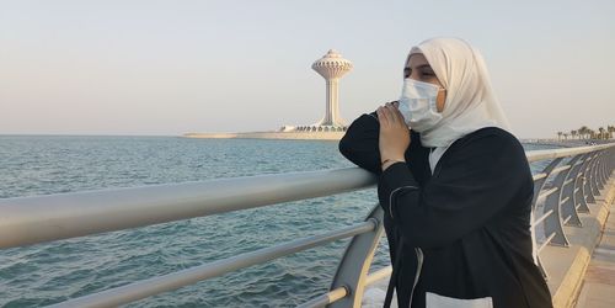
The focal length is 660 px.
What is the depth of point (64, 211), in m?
1.28
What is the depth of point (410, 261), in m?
1.71
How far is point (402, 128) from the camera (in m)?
1.80
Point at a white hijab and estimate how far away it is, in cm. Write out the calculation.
Pixel: (459, 94)
Edges: (454, 38), (463, 136)
Size in the image = sqrt((463 - 454)**2 + (136 - 38)**2) = 98 px
Actual size ~ 25.5 cm
Depth = focal length * actual size / size in the image = 660 * 25.5 / 98 = 171.7 cm
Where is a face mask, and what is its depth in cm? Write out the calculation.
Pixel: (420, 105)
Edges: (412, 79), (424, 129)
Size in the image = sqrt((424 - 412)**2 + (129 - 79)**2) = 51 px
Actual size ~ 13.7 cm
Depth = focal length * actual size / size in the image = 660 * 13.7 / 51 = 177.3 cm
